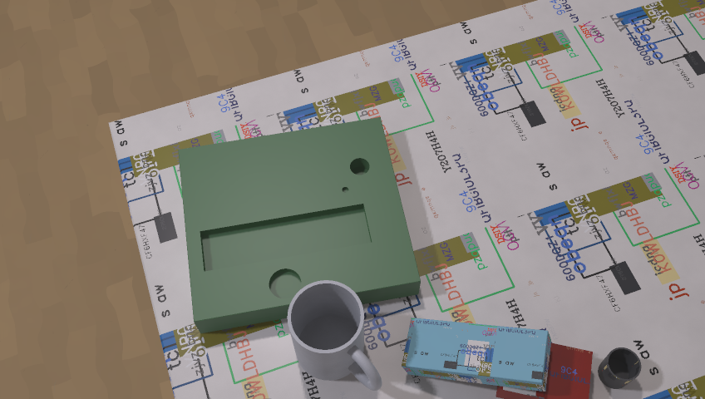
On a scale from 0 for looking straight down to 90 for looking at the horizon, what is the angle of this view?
28 degrees.

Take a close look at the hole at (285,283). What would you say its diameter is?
0.03 metres.

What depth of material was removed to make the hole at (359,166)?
0.02 metres.

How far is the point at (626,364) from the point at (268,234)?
0.36 metres.

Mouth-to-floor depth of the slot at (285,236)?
0.01 metres.

